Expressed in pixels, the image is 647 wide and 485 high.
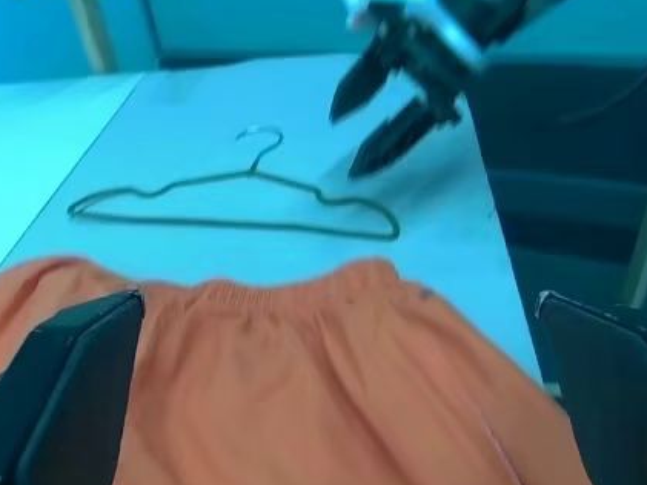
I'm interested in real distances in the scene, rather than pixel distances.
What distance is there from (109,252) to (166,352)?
0.577 ft

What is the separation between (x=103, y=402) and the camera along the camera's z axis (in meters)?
0.082

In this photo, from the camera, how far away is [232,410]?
313mm

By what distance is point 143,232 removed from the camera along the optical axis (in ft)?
1.651

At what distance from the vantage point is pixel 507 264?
413 mm

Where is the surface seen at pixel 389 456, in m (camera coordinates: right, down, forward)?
(0.031, 0.100, 0.281)

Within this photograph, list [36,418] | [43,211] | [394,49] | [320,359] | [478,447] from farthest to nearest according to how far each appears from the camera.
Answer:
1. [43,211]
2. [394,49]
3. [320,359]
4. [478,447]
5. [36,418]

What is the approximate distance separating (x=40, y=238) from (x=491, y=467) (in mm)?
421

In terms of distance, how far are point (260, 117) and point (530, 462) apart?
488 mm

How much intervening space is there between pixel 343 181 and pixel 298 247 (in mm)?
95

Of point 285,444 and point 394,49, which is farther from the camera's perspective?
point 394,49

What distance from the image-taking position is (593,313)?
0.301ft

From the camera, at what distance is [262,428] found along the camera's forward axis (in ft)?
0.991

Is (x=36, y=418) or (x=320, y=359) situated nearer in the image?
(x=36, y=418)

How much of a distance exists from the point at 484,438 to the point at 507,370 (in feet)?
0.125

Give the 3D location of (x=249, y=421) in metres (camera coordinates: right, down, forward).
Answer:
(-0.038, 0.092, 0.307)

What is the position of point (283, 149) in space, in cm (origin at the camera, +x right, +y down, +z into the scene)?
(-3.9, -8.9, 59.2)

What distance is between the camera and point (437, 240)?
0.445m

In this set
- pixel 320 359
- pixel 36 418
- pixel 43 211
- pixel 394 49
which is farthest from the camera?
pixel 43 211

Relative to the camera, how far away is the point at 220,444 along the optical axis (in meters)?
0.298

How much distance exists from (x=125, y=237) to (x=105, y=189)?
0.095 meters

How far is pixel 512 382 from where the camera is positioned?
28.2 cm

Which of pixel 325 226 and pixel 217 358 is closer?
pixel 217 358
